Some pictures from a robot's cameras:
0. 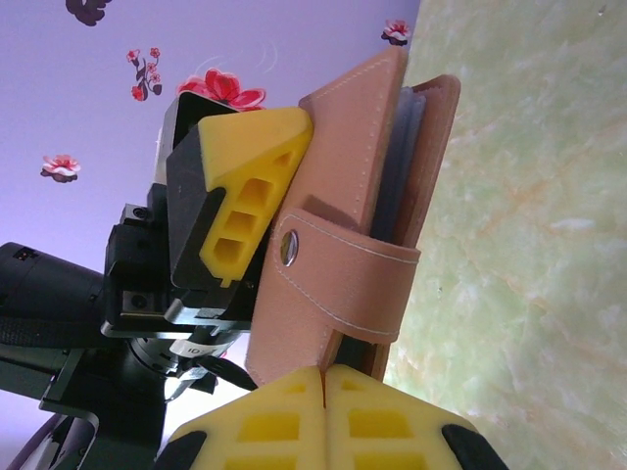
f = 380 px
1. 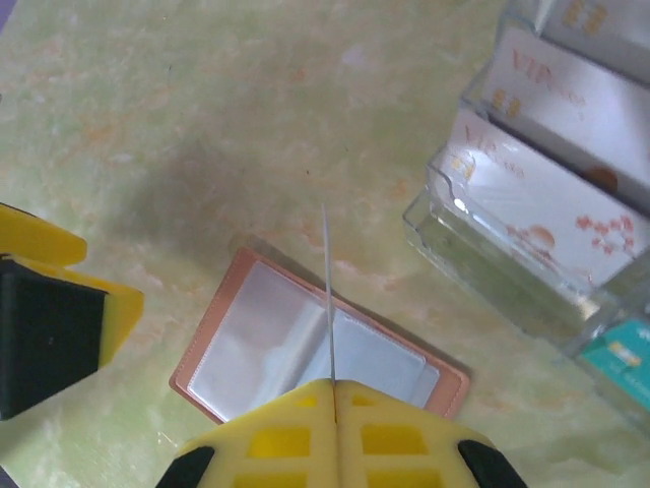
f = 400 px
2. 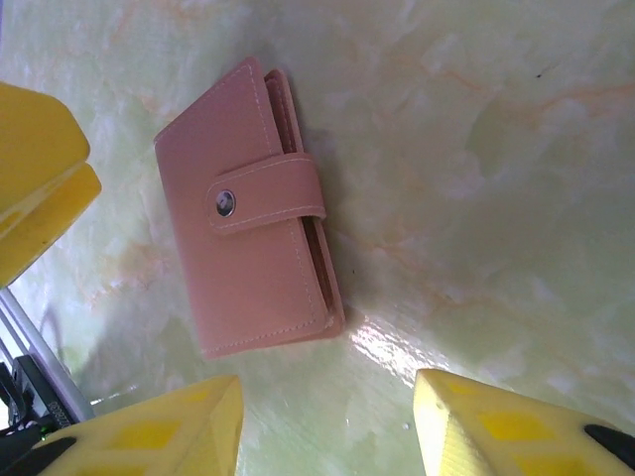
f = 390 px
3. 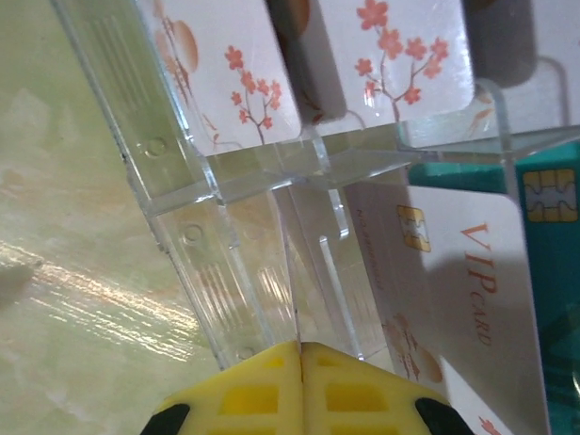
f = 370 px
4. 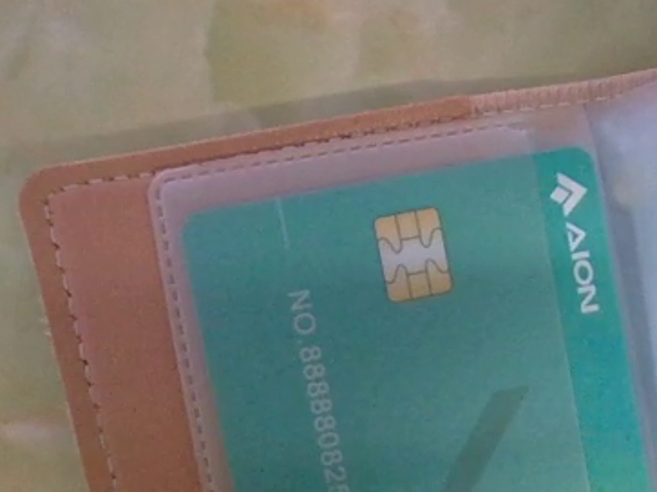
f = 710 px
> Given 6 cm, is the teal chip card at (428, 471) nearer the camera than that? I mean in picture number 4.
nope
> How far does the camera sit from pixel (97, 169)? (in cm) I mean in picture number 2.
about 25.1 cm
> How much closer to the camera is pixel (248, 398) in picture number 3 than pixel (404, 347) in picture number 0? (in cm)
34.9 cm
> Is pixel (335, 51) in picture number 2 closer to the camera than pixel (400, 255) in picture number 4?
nope
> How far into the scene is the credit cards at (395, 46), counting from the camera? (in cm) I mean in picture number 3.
about 6.5 cm
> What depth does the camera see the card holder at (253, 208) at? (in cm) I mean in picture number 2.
about 13.5 cm
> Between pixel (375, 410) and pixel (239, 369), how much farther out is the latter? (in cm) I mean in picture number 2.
about 4.2 cm
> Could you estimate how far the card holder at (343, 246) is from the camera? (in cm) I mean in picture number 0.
about 8.2 cm
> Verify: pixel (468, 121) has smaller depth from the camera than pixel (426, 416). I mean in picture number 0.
nope
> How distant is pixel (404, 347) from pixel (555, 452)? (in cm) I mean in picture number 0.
about 19.0 cm
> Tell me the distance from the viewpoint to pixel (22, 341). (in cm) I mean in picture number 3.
about 15.0 cm
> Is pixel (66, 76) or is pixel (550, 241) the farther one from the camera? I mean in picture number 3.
pixel (66, 76)
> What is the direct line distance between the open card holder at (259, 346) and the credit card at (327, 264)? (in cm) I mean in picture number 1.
about 6.5 cm
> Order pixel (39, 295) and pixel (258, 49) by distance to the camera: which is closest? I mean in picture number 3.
pixel (258, 49)
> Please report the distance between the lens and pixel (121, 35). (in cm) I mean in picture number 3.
about 12.9 cm
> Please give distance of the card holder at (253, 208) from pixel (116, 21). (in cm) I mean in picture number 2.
about 18.3 cm
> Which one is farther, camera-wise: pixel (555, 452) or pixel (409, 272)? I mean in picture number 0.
pixel (555, 452)
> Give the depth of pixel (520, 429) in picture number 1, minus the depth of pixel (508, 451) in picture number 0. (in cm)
-8.2 cm
